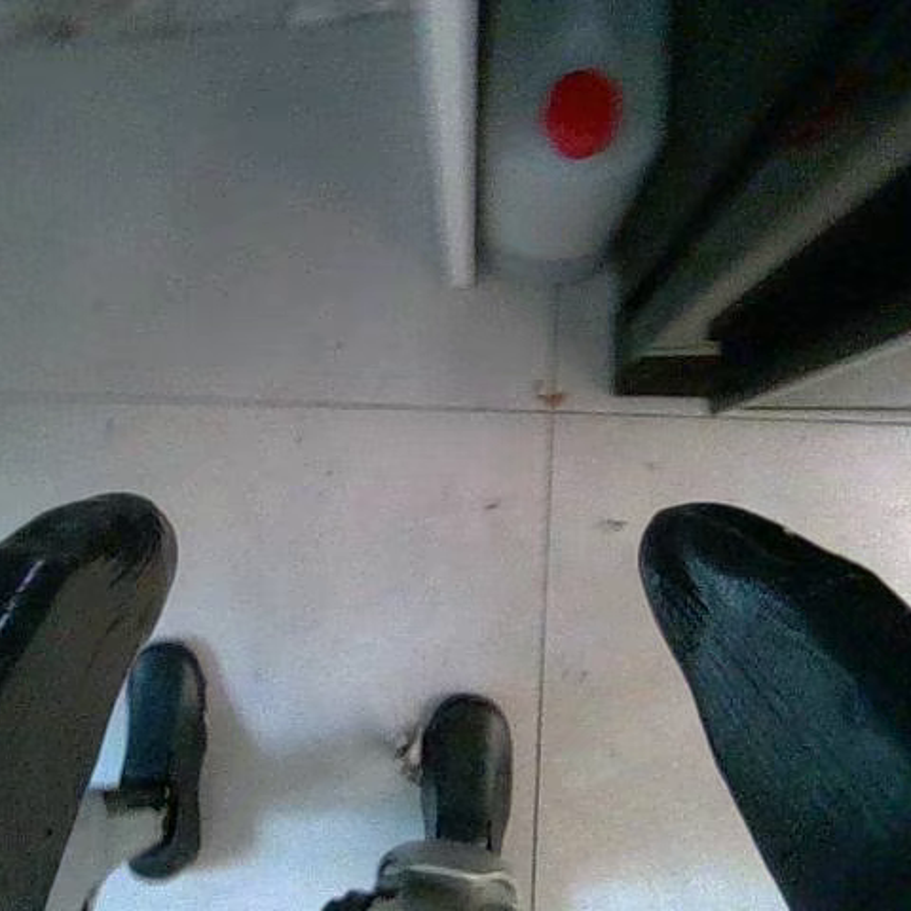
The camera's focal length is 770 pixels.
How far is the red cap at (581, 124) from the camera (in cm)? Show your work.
Actual size ≈ 5.2 cm
Edges: (581, 69), (581, 160)
Apparent size = 160 - 69 = 91 px
Distance = focal length · actual size / apparent size = 770 · 5.2 / 91 = 44.0 cm
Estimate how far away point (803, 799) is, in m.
0.07
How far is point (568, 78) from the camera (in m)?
0.45
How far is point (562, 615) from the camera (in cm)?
65.1
